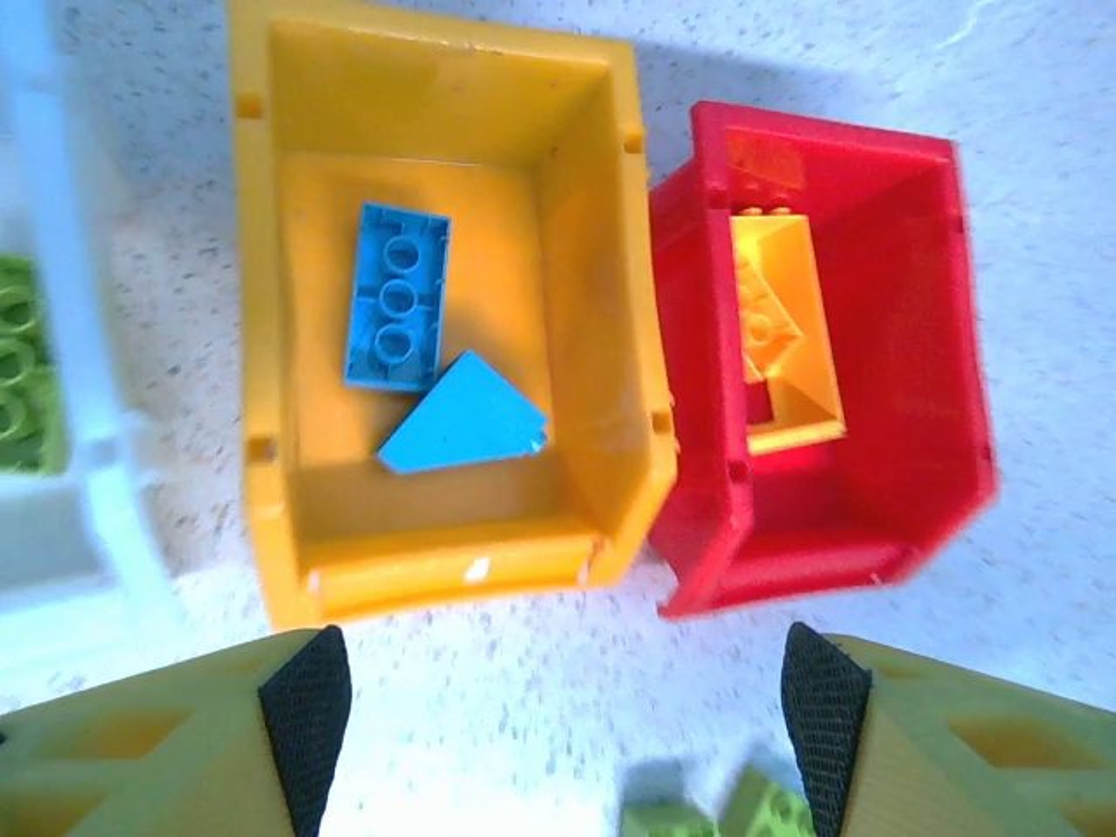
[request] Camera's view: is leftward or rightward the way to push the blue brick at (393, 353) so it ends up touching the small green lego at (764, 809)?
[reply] Rightward.
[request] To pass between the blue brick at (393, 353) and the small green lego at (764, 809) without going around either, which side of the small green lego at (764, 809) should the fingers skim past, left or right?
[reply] Left.
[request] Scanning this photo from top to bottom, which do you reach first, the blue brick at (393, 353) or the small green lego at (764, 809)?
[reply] The blue brick.
